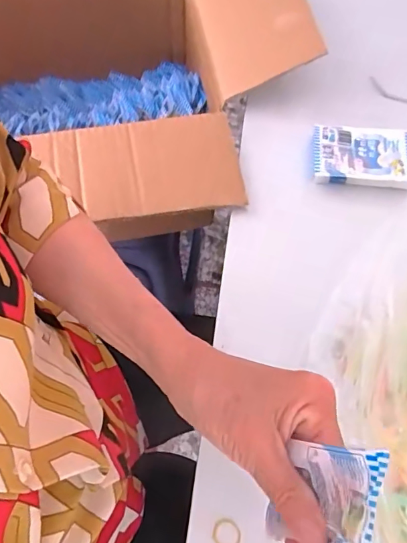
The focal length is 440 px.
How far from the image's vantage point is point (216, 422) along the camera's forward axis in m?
0.229

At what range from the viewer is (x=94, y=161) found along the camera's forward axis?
467mm

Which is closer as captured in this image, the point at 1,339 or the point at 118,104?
the point at 1,339

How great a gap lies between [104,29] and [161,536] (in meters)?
0.662

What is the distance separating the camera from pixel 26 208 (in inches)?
12.06

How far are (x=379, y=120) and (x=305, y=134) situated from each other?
4.63 inches

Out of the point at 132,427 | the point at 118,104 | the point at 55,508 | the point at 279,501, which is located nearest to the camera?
the point at 279,501

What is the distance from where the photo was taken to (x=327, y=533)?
0.208 metres

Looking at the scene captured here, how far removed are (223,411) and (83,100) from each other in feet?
2.079

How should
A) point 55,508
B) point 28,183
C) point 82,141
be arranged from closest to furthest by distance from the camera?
point 55,508
point 28,183
point 82,141

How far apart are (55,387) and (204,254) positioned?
2.894 feet

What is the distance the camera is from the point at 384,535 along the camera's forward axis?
12.99 inches

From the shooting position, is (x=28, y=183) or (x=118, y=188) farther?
(x=118, y=188)

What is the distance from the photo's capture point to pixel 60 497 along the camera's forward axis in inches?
10.65

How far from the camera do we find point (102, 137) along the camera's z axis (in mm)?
482

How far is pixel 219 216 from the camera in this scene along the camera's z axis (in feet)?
4.019

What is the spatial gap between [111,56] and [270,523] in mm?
667

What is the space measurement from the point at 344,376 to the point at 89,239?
8.55 inches

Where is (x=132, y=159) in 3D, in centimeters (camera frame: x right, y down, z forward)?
(-7.4, -11.6, 46.6)

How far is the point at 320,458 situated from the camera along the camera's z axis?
0.211m

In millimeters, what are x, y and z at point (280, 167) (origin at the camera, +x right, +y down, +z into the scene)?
(83, -112, 482)

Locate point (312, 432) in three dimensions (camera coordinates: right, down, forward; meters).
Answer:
(0.057, 0.083, 0.225)

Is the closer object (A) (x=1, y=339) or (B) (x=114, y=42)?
(A) (x=1, y=339)
